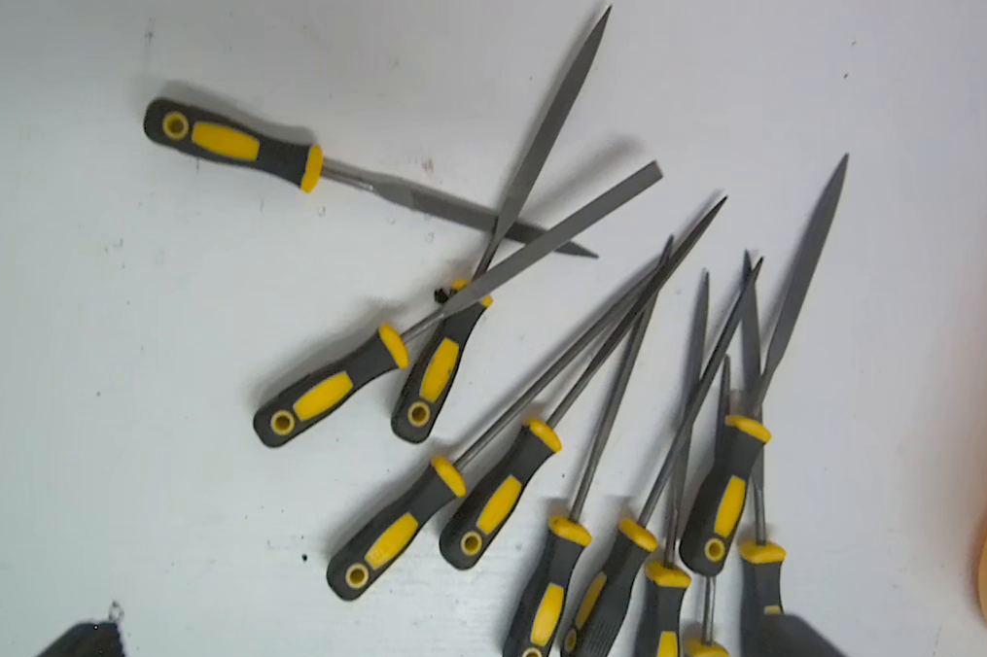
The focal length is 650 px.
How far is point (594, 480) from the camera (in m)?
0.273
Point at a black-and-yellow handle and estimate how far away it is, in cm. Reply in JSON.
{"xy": [383, 540], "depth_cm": 24.3}
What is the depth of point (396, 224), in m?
0.254
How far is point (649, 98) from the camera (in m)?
0.268
